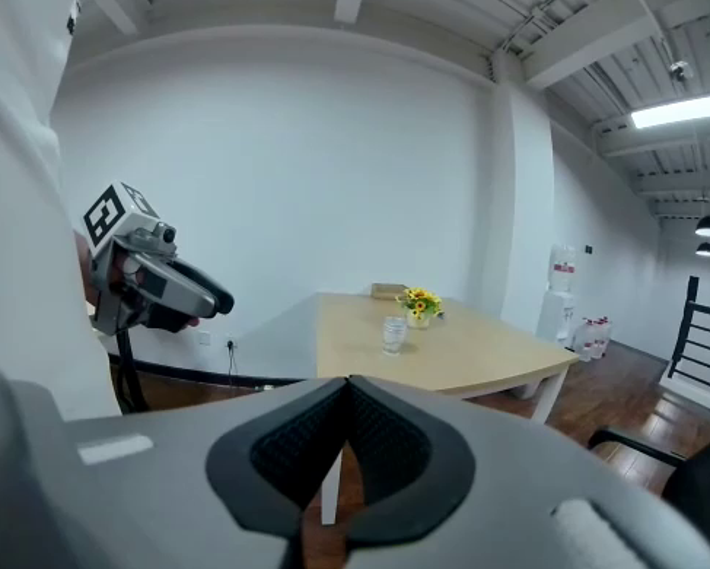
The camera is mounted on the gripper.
Give me the range from the camera to the surface at (166, 204). (in metres) No need to be exact. Answer in a sentence.
It's about 1.1 meters away.
Depth reading at the surface at (483, 225)? (in metres) No need to be exact. Answer in a sentence.
I'd estimate 1.5 meters.
How far away does the surface at (204, 133) sit from the point where this was shot? (in metres) No need to be exact. Tell me briefly.
Roughly 1.1 meters from the viewpoint.
how much further back is the surface at (419, 270) compared to the surface at (215, 234)
(in metres) No need to be exact. Tell me briefly.
0.3 meters more distance.
The surface at (487, 377) vs the surface at (341, 231), which is nearer the lens? Answer in a sentence.
The surface at (487, 377) is closer to the camera.
The surface at (419, 270) is how far from the surface at (166, 204)? (in metres) No need to be exact. Tell me briefly.
About 1.8 meters, straight-line.
How far do you reckon the surface at (487, 377) is from the surface at (215, 234)? (in metres) No need to be exact. Tell me briefly.
Just about 1.5 meters.
How far apart are the surface at (204, 133) and the surface at (341, 231) in real space, point to point? (in metres) No need to be exact. Tell me briefly.
Straight line: 1.1 meters.
